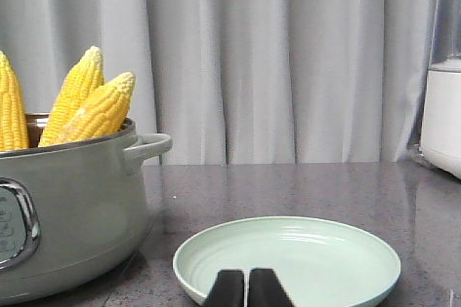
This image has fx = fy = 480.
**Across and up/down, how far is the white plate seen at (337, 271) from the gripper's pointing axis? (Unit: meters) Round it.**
0.09 right and 0.16 down

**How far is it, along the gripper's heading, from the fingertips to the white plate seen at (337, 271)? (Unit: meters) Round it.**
0.28

